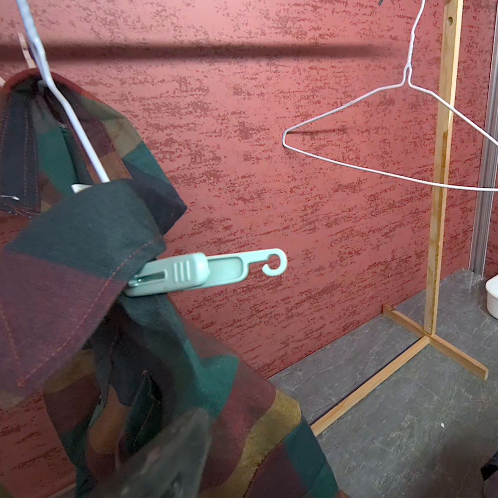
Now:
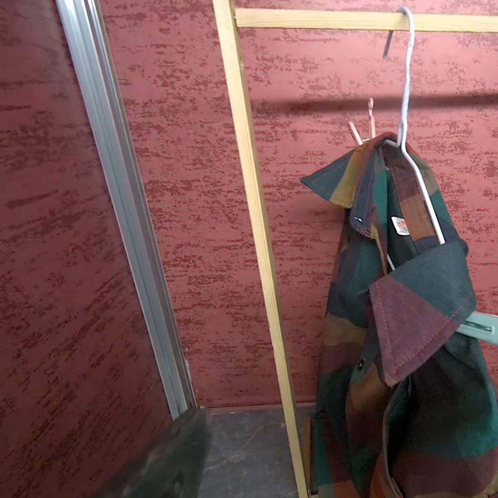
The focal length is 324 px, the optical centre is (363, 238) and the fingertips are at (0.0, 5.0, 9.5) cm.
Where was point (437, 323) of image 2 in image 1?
[90, 291]
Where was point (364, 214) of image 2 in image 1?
[22, 189]
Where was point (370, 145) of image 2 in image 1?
[7, 89]
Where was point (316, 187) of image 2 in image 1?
out of view
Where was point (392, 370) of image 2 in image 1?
[16, 384]
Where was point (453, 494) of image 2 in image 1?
[208, 490]
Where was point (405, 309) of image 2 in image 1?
[36, 290]
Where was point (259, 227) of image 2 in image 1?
out of view
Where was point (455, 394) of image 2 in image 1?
[169, 373]
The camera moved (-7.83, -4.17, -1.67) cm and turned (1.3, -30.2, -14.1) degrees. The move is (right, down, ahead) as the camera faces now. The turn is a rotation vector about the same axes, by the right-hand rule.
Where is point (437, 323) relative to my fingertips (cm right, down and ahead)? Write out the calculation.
In image 1: (90, 291)
Lens distortion: small
With the camera's turn undone = (90, 291) rotated by (-1.3, 30.2, 14.1) degrees = (301, 251)
Disparity in x = 301 - 437 = -136 px
Pixels from centre = 301 - 363 = -62 px
Depth = (focal length * move right - pixels from centre * move ahead) / disparity = (324 * (-7.83) - (-62) * (-1.67)) / (-136) = (-2536.92 - 103.54) / (-136) = -2640.46 / (-136) = 19.4 cm
Right of the camera: about 4.5 cm
Down from the camera: about 4.8 cm
Offset = (right, down, depth) - fingertips = (4.5, 4.8, 19.4) - (0.0, 5.0, 9.5) = (4.5, -0.2, 9.9) cm
Between the fingers? no
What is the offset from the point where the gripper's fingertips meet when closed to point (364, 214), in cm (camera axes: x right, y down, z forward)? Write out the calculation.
In image 1: (22, 189)
Lens distortion: small
With the camera's turn undone = (22, 189) rotated by (-1.3, 30.2, 14.1) degrees = (282, 168)
Disparity in x = 282 - 364 = -82 px
Pixels from centre = 282 - 363 = -81 px
Depth = (focal length * move right - pixels from centre * move ahead) / disparity = (324 * (-7.83) - (-81) * (-1.67)) / (-82) = (-2536.92 - 135.27) / (-82) = -2672.19 / (-82) = 32.6 cm
Right of the camera = (x - centre x) * depth / focal length = (364 - 363) * 32.6 / 324 = 0.1 cm
Down from the camera = (y - centre y) * depth / focal length = (214 - 238) * 32.6 / 324 = -2.4 cm
Offset = (right, down, depth) - fingertips = (0.1, -2.4, 32.6) - (0.0, 5.0, 9.5) = (0.1, -7.4, 23.1) cm
Between the fingers? no
